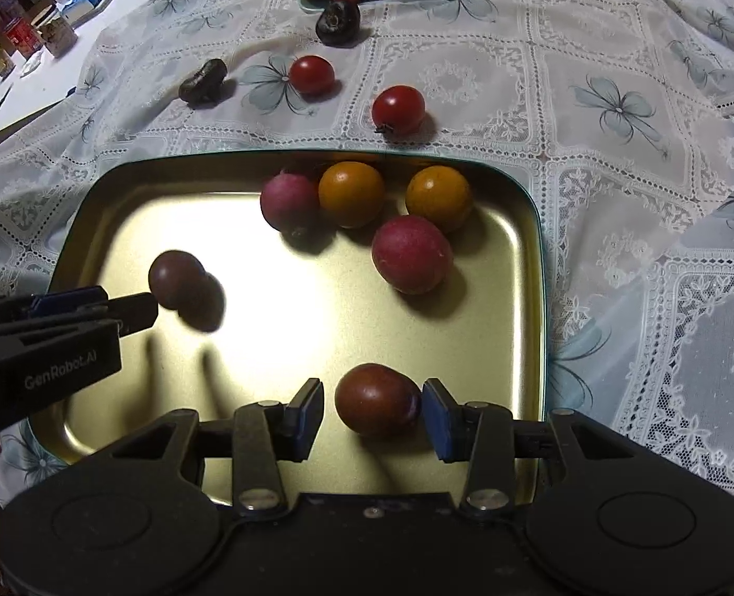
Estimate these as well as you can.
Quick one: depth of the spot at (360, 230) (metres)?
Depth: 0.233 m.

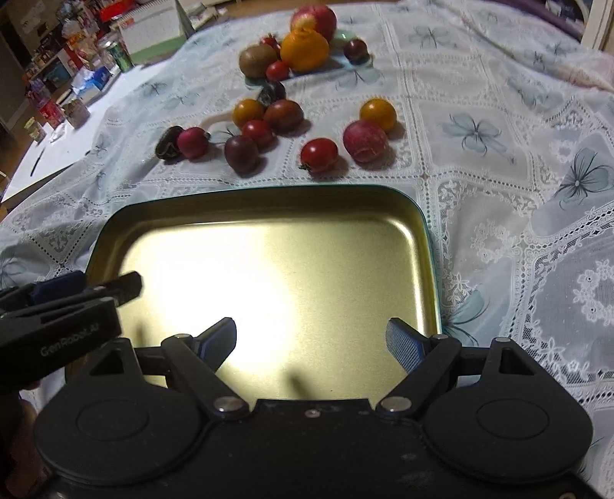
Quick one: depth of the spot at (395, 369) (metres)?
Depth: 0.187 m.

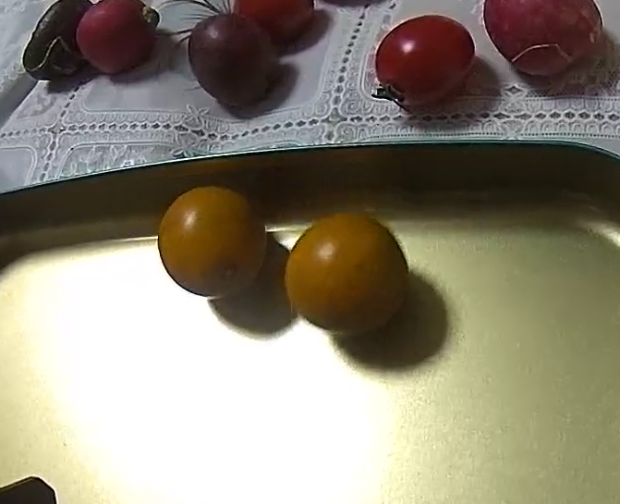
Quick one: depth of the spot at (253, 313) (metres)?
Depth: 0.245 m.

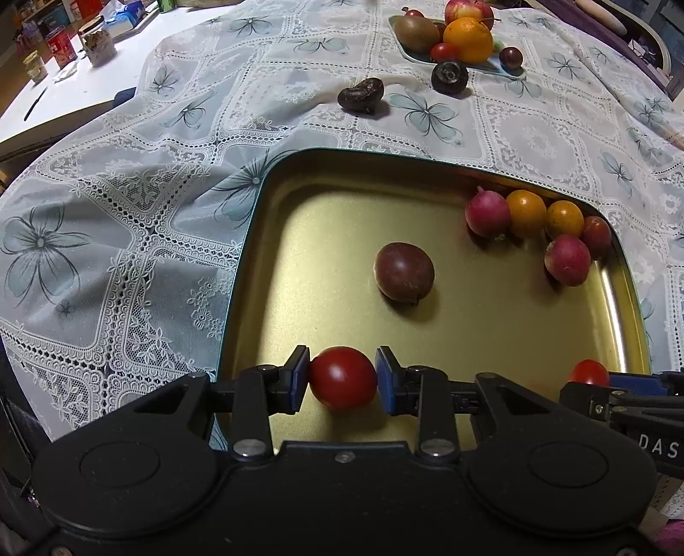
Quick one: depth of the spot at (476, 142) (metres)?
Depth: 0.274 m.

